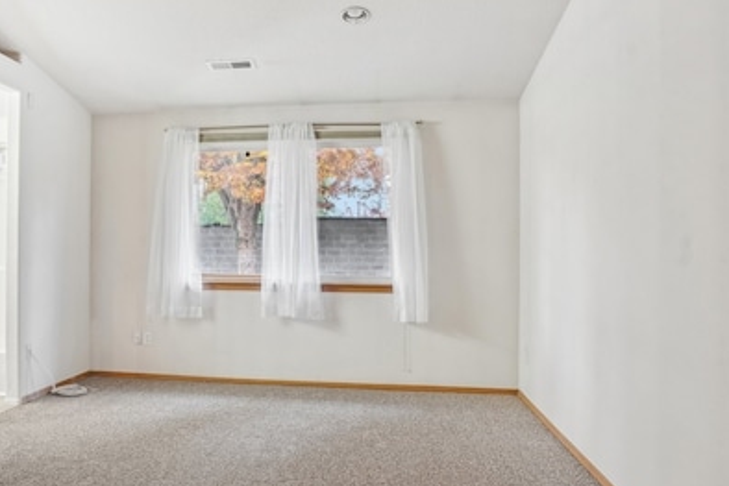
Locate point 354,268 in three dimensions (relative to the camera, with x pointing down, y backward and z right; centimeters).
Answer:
(22, -453, -11)

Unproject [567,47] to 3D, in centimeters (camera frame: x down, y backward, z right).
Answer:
(-107, -327, 109)

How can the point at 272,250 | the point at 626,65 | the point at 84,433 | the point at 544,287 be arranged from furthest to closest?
the point at 272,250
the point at 544,287
the point at 84,433
the point at 626,65

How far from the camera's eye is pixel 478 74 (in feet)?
13.5

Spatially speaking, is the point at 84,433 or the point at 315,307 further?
the point at 315,307

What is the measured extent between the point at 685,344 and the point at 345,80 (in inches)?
115

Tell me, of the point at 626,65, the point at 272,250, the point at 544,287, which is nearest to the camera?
the point at 626,65

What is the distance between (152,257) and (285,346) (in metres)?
1.32

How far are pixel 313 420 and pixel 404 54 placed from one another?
8.17 feet

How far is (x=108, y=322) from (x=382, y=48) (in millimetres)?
3108

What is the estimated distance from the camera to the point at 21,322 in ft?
11.6

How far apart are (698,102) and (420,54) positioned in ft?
7.13

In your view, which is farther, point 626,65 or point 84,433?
point 84,433

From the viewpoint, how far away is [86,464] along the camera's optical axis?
2543 mm

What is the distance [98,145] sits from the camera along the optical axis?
457cm

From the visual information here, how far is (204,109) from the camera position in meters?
4.56

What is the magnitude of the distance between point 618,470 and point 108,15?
364 centimetres

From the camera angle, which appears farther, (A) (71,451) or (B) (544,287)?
(B) (544,287)

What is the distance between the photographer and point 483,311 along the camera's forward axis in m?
4.41

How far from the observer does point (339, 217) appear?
454cm

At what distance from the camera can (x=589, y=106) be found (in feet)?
9.49

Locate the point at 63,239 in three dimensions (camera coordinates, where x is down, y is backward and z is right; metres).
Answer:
(-0.03, -4.08, -2.38)

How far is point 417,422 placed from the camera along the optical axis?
3.55 m
